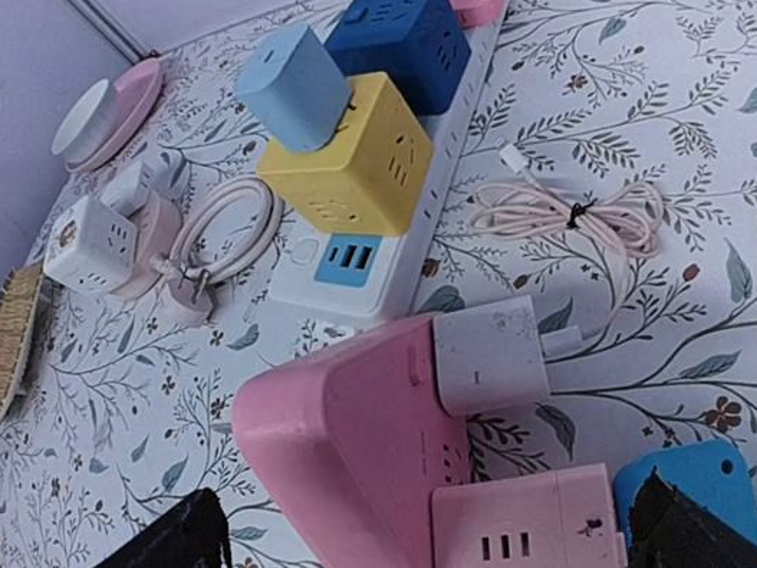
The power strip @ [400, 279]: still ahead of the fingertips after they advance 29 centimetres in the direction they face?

no

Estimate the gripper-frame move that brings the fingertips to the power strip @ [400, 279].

left: 1.2 centimetres, down: 2.2 centimetres, forward: 15.8 centimetres

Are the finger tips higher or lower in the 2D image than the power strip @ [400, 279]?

lower

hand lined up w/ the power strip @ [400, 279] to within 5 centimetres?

yes

